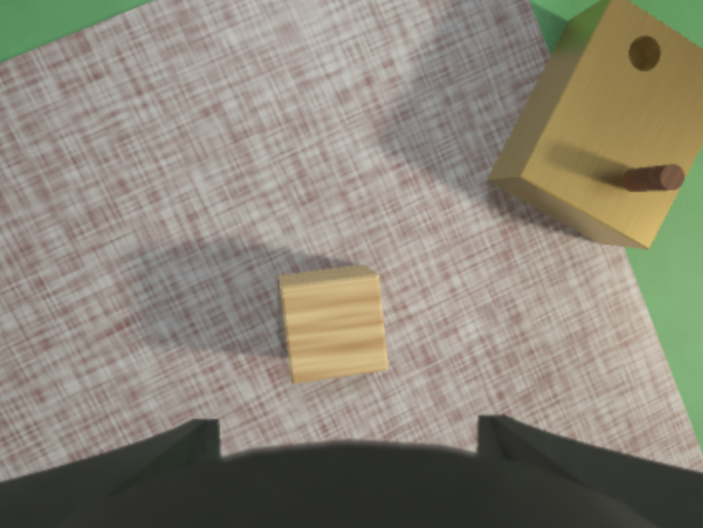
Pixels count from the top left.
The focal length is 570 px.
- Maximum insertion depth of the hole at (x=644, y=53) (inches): 0.3
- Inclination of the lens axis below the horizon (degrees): 80
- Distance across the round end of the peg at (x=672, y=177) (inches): 0.3
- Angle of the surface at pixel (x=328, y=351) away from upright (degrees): 90
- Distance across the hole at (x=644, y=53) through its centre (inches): 0.5
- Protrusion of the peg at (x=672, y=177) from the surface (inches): 0.8
